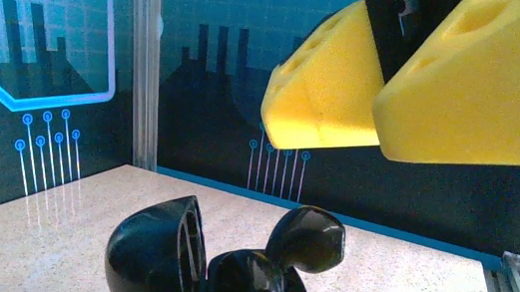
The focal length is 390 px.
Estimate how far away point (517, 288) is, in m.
0.545
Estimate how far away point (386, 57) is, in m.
0.149
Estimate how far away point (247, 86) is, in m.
0.746
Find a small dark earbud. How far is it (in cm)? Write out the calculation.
Pixel: (306, 242)
Endpoints: (301, 270), (312, 207)
Size in pixels = √((312 − 301)² + (270 − 207)²) = 64 px
Actual size ≈ 1.4 cm
Depth = focal length × actual size ÷ size in pixels = 390 × 1.4 ÷ 64 = 8.5 cm
